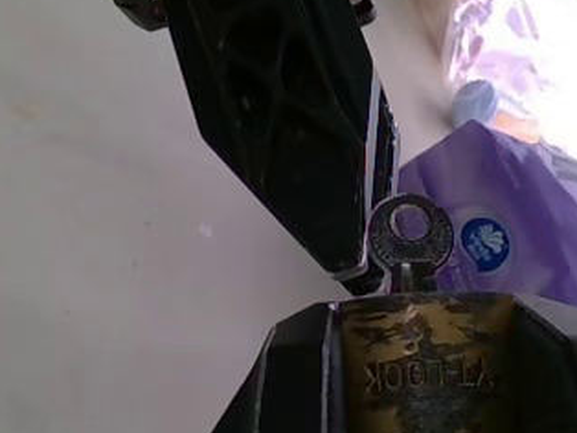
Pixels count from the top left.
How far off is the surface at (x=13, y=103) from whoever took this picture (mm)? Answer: Depth: 235 mm.
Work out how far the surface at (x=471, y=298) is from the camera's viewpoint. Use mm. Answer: 94 mm, roughly.
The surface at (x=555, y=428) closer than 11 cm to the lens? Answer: Yes
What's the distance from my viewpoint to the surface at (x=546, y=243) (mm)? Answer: About 298 mm from the camera.
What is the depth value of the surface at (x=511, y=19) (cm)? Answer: Roughly 52.0 cm.
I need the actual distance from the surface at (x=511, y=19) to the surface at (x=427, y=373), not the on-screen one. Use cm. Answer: Roughly 48.0 cm in a straight line.
